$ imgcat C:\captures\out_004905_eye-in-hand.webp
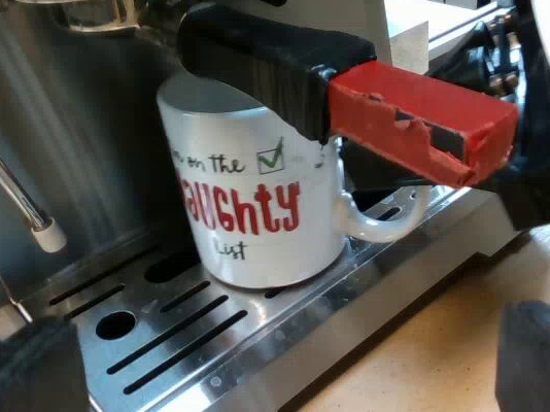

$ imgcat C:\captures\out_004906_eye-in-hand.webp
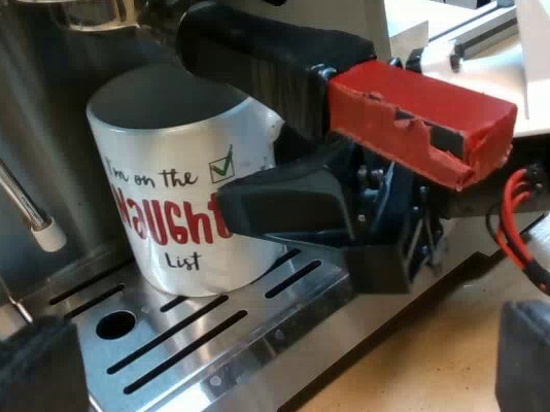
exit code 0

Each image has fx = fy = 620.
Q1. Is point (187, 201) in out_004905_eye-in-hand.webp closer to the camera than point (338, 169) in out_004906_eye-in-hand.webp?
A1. no

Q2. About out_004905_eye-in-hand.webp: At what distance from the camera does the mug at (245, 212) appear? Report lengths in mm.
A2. 281

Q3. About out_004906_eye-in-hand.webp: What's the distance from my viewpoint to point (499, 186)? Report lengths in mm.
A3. 257

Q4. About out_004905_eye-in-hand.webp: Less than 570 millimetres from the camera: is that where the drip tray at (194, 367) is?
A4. yes

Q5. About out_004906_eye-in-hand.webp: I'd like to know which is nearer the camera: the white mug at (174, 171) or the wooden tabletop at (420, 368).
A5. white mug

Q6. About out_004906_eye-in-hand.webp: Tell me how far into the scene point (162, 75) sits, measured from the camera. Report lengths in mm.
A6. 307

